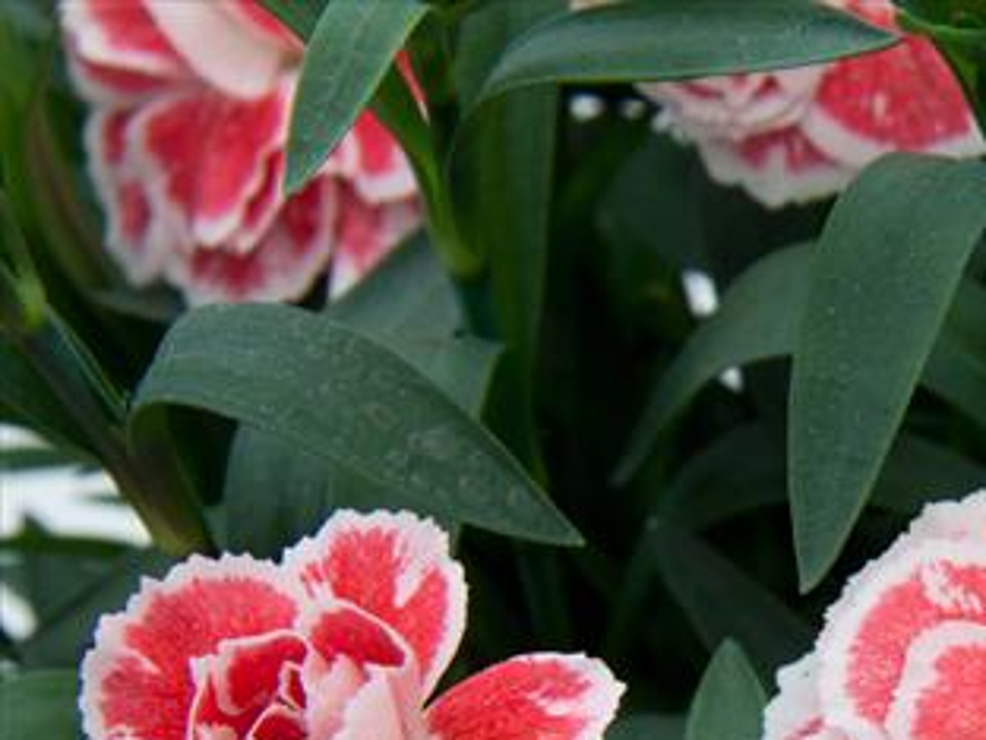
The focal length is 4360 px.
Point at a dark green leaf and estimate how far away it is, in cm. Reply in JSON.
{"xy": [349, 412], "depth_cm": 33.0}
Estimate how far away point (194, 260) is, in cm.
39.5
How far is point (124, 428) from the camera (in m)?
0.347
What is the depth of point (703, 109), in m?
0.364
